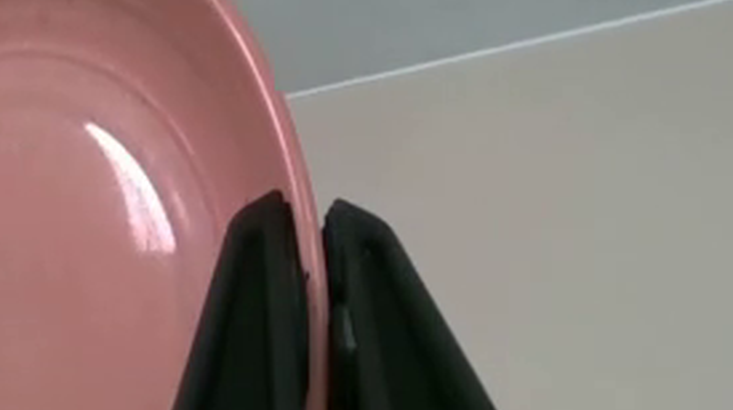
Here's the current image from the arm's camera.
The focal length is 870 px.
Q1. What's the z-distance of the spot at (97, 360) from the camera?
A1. 14.4 cm

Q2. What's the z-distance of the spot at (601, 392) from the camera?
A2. 45.8 cm

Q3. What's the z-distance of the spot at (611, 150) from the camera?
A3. 59.8 cm

